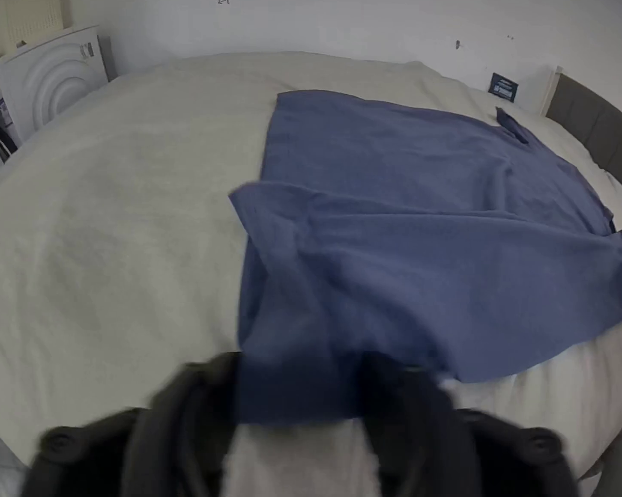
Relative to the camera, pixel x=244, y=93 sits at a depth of 12.4in.
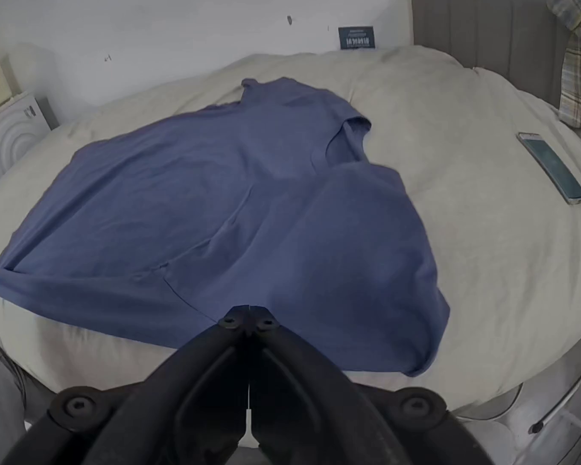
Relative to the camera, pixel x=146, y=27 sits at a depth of 28.6in.
